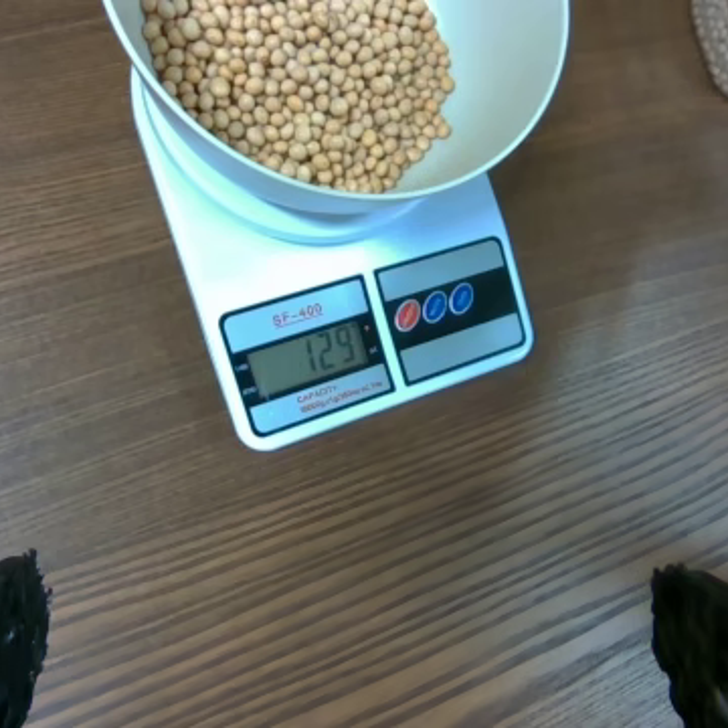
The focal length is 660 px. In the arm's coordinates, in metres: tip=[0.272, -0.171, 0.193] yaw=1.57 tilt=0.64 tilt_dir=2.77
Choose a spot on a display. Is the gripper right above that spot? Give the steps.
Display: pixel (316, 356)
Where the gripper would land: (245, 501)
Gap right in the image ≈ 0.029 m
Gap up in the image ≈ 0.064 m
Image right, in the arm's axes = (cos(yaw), sin(yaw)) = (cos(1.57), sin(1.57)) = (0.001, 1.000)
Image up, in the arm's axes = (-sin(yaw), cos(yaw)) = (-1.000, 0.001)
Move = gap right * image right + gap up * image up = 0.029 * (0.001, 1.000) + 0.064 * (-1.000, 0.001) = (-0.064, 0.029) m
Target = tip + move = (0.272, -0.171) + (-0.064, 0.029) = (0.208, -0.142) m
Distance to move = sqrt((-0.064)^2 + 0.029^2) = 0.070 m
Lined up (within 0.02 m)? 0.070 >= 0.02, so no
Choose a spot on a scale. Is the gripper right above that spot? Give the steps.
Scale: pixel (360, 306)
Where the gripper would land: (245, 501)
Gap right in the image ≈ 0.048 m
Gap up in the image ≈ 0.087 m
Image right, in the arm's axes = (cos(yaw), sin(yaw)) = (cos(1.57), sin(1.57)) = (0.001, 1.000)
Image up, in the arm's axes = (-sin(yaw), cos(yaw)) = (-1.000, 0.001)
Move = gap right * image right + gap up * image up = 0.048 * (0.001, 1.000) + 0.087 * (-1.000, 0.001) = (-0.087, 0.048) m
Target = tip + move = (0.272, -0.171) + (-0.087, 0.048) = (0.185, -0.123) m
Distance to move = sqrt((-0.087)^2 + 0.048^2) = 0.099 m
Lined up (within 0.02 m)? 0.099 >= 0.02, so no
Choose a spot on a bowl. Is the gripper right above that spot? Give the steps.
Bowl: pixel (500, 33)
Where the gripper would land: (245, 501)
Gap right in the image ≈ 0.094 m
Gap up in the image ≈ 0.196 m
Image right, in the arm's axes = (cos(yaw), sin(yaw)) = (cos(1.57), sin(1.57)) = (0.001, 1.000)
Image up, in the arm's axes = (-sin(yaw), cos(yaw)) = (-1.000, 0.001)
Move = gap right * image right + gap up * image up = 0.094 * (0.001, 1.000) + 0.196 * (-1.000, 0.001) = (-0.196, 0.094) m
Target = tip + move = (0.272, -0.171) + (-0.196, 0.094) = (0.076, -0.077) m
Distance to move = sqrt((-0.196)^2 + 0.094^2) = 0.217 m
Lined up (within 0.02 m)? 0.217 >= 0.02, so no
